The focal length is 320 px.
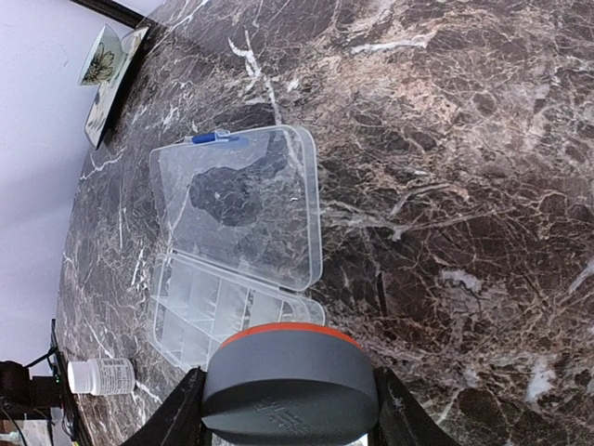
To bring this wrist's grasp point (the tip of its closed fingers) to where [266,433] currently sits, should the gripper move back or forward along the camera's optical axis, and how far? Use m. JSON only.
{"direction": "back", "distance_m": 0.019}

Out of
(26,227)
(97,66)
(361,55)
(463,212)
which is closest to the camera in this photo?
(463,212)

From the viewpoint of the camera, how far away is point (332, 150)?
0.146 m

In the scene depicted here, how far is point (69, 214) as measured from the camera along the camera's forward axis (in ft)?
1.894

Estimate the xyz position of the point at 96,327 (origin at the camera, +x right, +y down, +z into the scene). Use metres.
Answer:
(-0.239, 0.130, 0.335)

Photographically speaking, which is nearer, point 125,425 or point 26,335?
point 125,425

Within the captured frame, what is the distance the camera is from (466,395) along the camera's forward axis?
0.087m

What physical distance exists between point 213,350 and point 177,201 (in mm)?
117

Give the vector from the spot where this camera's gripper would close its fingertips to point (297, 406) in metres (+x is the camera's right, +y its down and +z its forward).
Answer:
(0.002, -0.007, -0.024)

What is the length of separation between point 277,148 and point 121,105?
1.272 feet

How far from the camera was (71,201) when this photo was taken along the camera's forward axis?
57.7cm

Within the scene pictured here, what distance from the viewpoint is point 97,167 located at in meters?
0.443

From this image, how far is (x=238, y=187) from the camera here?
0.611 feet

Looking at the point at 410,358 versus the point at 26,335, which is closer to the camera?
the point at 410,358

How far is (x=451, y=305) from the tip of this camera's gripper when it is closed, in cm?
6.2

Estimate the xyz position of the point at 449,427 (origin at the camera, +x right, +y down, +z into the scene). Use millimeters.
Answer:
(58, 73, 88)

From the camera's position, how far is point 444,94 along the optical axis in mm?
112

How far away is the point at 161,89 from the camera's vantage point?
1.041 ft

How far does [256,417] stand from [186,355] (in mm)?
140

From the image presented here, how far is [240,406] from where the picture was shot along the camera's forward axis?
0.071m

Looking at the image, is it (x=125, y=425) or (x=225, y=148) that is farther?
(x=125, y=425)

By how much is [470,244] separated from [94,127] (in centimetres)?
60.0

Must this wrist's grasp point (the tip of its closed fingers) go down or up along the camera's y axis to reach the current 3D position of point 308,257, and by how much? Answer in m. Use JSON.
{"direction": "up", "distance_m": 0.037}

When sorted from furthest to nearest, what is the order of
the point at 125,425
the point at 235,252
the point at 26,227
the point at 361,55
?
1. the point at 26,227
2. the point at 125,425
3. the point at 235,252
4. the point at 361,55

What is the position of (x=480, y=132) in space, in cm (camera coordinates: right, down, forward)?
(7.2, -3.4, 10.1)

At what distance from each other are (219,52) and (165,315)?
0.219 m

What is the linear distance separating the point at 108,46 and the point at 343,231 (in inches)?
20.44
